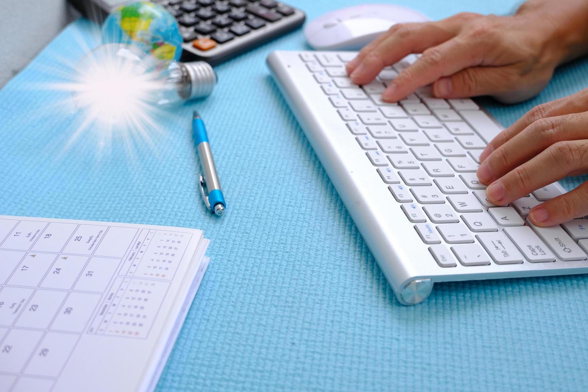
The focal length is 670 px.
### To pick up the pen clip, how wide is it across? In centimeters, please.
0.6

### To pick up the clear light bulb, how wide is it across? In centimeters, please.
5.4

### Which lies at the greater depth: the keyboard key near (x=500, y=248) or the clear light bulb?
clear light bulb

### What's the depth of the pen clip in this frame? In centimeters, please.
45.7

